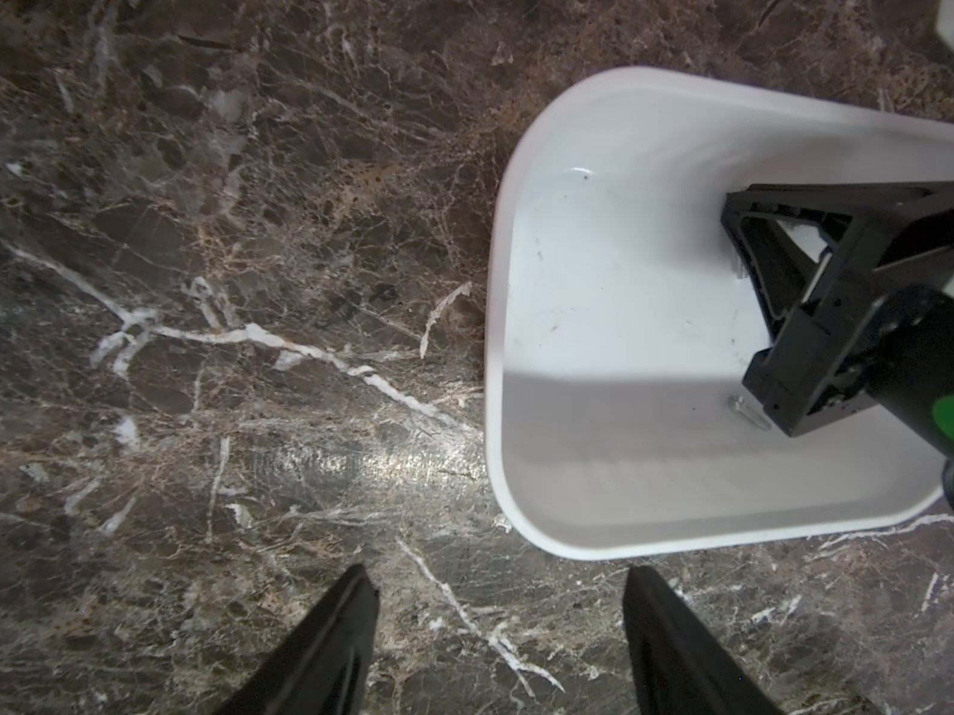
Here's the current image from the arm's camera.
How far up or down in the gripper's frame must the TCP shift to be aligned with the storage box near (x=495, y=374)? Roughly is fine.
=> up 1 in
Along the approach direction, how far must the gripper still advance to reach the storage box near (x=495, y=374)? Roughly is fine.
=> 2 in
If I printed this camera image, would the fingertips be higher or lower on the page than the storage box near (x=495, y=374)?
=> lower
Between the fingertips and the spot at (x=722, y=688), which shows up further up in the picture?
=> the fingertips
